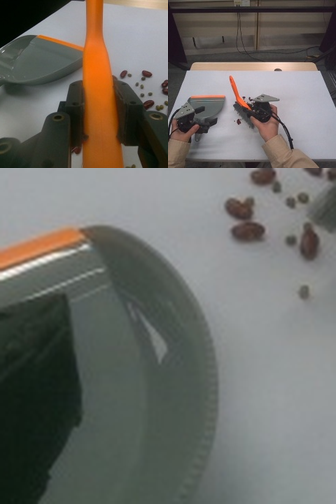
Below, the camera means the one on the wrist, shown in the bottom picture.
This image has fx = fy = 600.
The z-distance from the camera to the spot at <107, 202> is 0.28 m.
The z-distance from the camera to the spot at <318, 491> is 0.18 m.
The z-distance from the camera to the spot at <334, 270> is 0.24 m.
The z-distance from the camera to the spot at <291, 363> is 0.21 m.
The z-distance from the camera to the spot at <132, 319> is 0.22 m.
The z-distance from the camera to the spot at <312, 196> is 0.28 m.
